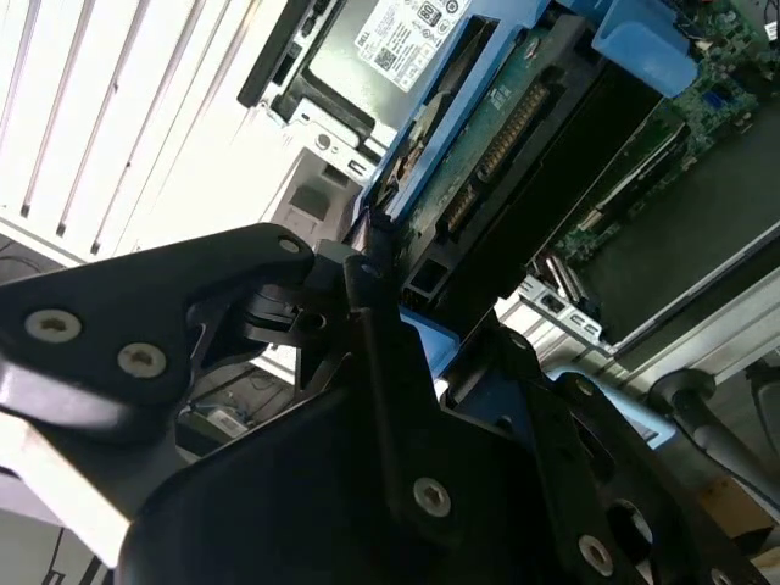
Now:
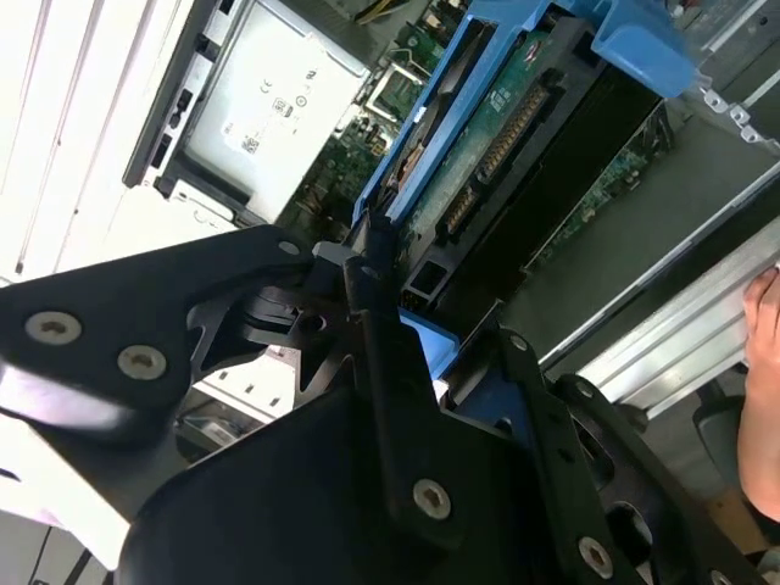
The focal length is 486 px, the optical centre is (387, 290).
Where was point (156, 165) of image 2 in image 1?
[278, 81]
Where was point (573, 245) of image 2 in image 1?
[671, 195]
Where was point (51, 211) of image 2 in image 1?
[99, 168]
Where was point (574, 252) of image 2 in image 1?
[676, 202]
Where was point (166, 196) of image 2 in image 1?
[285, 119]
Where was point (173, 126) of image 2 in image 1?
[306, 32]
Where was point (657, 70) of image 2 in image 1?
moved
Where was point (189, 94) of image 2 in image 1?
out of view
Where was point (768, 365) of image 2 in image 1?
out of view
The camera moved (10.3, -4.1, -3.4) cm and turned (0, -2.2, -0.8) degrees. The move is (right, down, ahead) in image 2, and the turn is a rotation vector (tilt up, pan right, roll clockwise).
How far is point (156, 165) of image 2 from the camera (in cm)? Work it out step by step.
In image 1: (278, 81)
Lens distortion: small
Without the rotation = (278, 81) rotated by (0, 2.2, 0.8) degrees = (300, 81)
Shift in x = 300 - 156 = 144 px
Pixels from centre = 300 - 387 = -87 px
Depth = (focal length * move right - pixels from centre * move ahead) / shift = (486 * 10.3 - (-87) * (-3.4)) / 144 = (5005.8 - 295.8) / 144 = 4710 / 144 = 32.7 cm
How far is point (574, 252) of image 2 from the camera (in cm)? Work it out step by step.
In image 1: (676, 202)
Lens distortion: small
Without the rotation = (676, 202) rotated by (0, 2.2, 0.8) degrees = (703, 204)
Shift in x = 703 - 574 = 129 px
Pixels from centre = 703 - 387 = 316 px
Depth = (focal length * move right - pixels from centre * move ahead) / shift = (486 * 10.3 - 316 * (-3.4)) / 129 = (5005.8 - (-1074.4)) / 129 = 6080.2 / 129 = 47.1 cm
